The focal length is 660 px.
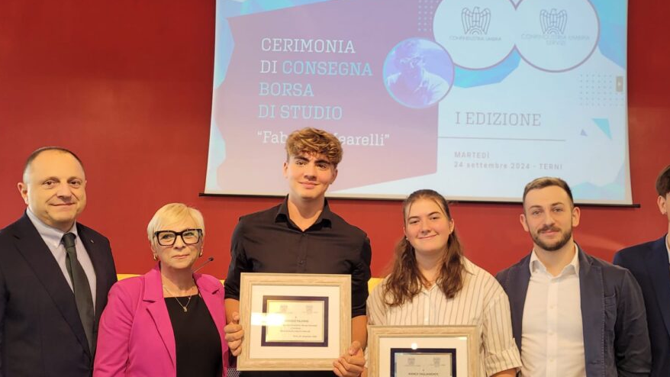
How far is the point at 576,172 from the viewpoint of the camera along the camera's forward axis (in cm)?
519

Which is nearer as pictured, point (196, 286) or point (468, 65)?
point (196, 286)

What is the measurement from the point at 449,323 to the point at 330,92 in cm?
333

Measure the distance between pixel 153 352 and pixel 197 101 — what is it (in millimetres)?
3539

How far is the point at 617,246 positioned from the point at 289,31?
3245 millimetres

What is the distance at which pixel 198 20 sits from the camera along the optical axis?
5658mm

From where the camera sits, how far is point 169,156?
5.61 m

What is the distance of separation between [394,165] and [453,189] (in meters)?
0.52

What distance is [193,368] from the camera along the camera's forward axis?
2.41 meters

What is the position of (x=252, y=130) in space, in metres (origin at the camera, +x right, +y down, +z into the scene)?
(-0.66, -0.47, 5.39)

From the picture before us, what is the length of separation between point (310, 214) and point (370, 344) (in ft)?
1.96

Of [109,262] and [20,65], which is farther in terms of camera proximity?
[20,65]

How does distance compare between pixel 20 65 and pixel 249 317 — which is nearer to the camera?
pixel 249 317

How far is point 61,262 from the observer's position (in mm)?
2530

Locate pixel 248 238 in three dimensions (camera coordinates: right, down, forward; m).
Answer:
(-0.34, 0.20, 2.61)

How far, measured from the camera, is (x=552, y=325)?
7.88 ft

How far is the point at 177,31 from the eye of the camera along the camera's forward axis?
5.67m

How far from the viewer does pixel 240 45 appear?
216 inches

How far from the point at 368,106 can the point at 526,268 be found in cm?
305

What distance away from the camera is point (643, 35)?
5.42 metres

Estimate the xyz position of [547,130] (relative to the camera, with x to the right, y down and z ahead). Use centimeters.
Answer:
(172, -47, 523)
